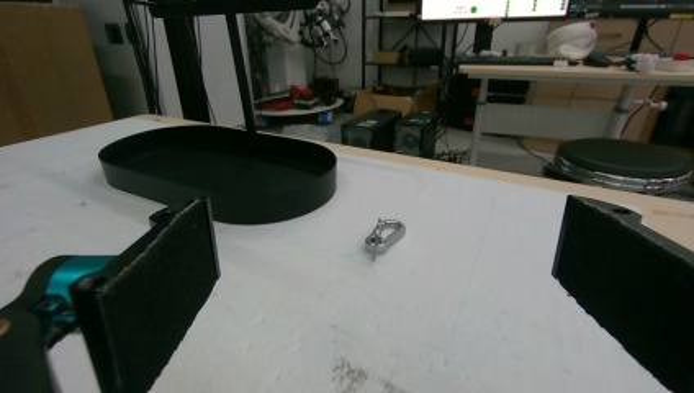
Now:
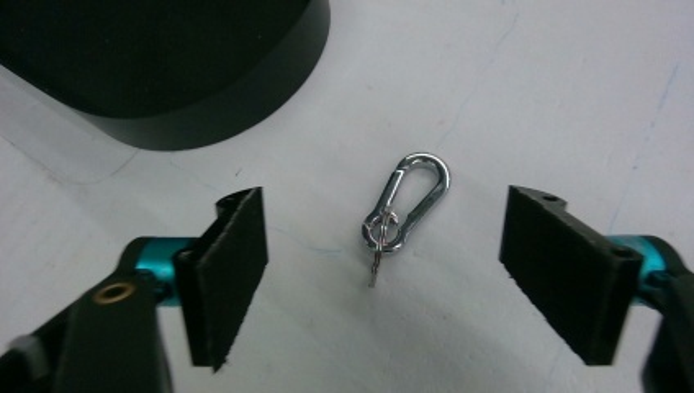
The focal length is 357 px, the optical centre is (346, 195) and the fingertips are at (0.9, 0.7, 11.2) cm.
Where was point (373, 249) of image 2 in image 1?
[372, 249]
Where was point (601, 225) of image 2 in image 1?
[476, 242]
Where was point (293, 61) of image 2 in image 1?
[319, 191]
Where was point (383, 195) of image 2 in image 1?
[374, 232]
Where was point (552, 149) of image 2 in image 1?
[449, 221]
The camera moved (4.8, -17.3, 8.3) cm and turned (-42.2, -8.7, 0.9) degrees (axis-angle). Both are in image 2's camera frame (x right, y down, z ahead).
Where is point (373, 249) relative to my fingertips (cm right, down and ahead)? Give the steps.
Match in image 1: (372, 249)
Lens distortion: small
Without the rotation = (372, 249) rotated by (42.2, 8.7, -0.9) degrees = (439, -46)
Disparity in y = -46 − 249 = -295 px
Pixels from centre = -46 − 195 = -241 px
Depth = (focal length × move down − pixels from centre × move ahead) / disparity = (357 × (-17.3) − (-241) × 8.3) / (-295) = (-6176.1 − (-2000.3)) / (-295) = -4175.8 / (-295) = 14.2 cm
Right of the camera = (x − centre x) × depth / focal length = (373 − 346) × 14.2 / 357 = 1.1 cm
Down from the camera = (y − centre y) × depth / focal length = (249 − 195) × 14.2 / 357 = 2.1 cm
Offset = (right, down, depth) − fingertips = (1.1, 2.1, 14.2) − (0.9, 0.7, 11.2) = (0.2, 1.4, 3.0) cm
If I closed now, would that point be between the fingertips? no
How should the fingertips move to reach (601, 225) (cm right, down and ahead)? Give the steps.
Match in image 1: (476, 242)
Lens distortion: small
Without the rotation = (476, 242) rotated by (42.2, 8.7, -0.9) degrees = (580, -65)
Disparity in y = -65 − 225 = -290 px
Pixels from centre = -65 − 195 = -260 px
Depth = (focal length × move down − pixels from centre × move ahead) / disparity = (357 × (-17.3) − (-260) × 8.3) / (-290) = (-6176.1 − (-2158)) / (-290) = -4018.1 / (-290) = 13.9 cm
Right of the camera = (x − centre x) × depth / focal length = (601 − 346) × 13.9 / 357 = 9.9 cm
Down from the camera = (y − centre y) × depth / focal length = (225 − 195) × 13.9 / 357 = 1.2 cm
Offset = (right, down, depth) − fingertips = (9.9, 1.2, 13.9) − (0.9, 0.7, 11.2) = (9.0, 0.5, 2.7) cm
If I closed now, would that point be between the fingertips? no
